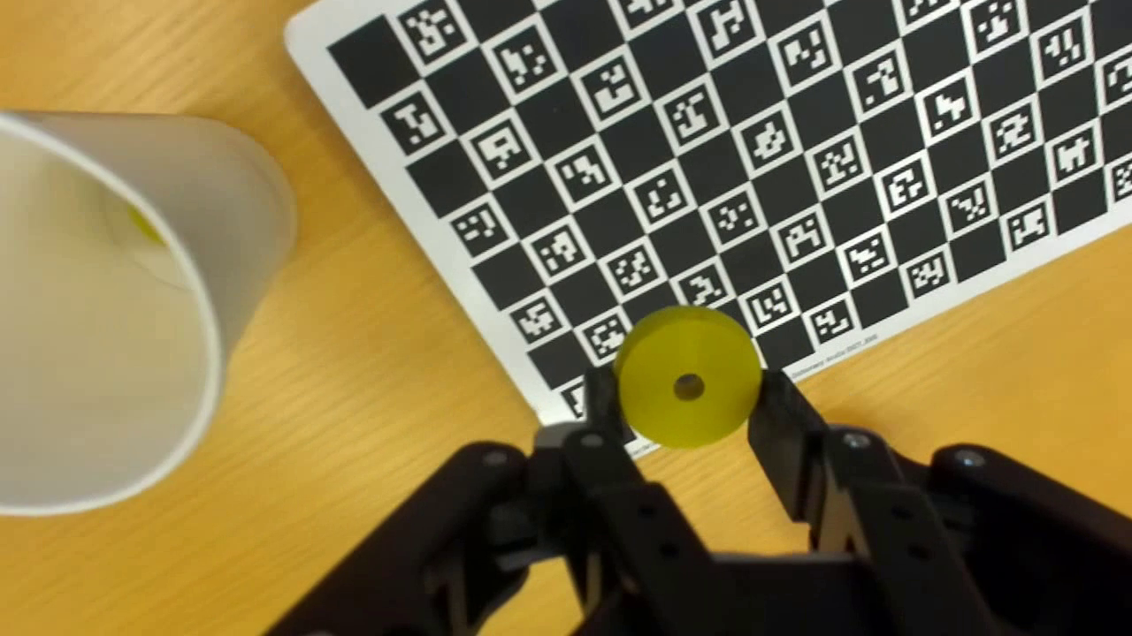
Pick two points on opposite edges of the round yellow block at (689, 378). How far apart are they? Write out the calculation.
Real span ≈ 3.6 cm
Edges: (675, 306), (702, 444)
Apparent span = √((702 − 675)² + (444 − 306)²) = 141 px
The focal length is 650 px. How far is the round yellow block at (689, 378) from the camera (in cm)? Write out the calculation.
Depth = focal length × real span / apparent span = 650 × 3.6 / 141 = 16.6 cm
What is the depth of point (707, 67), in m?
0.205
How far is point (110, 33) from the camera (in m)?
0.201
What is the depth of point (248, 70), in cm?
20.8
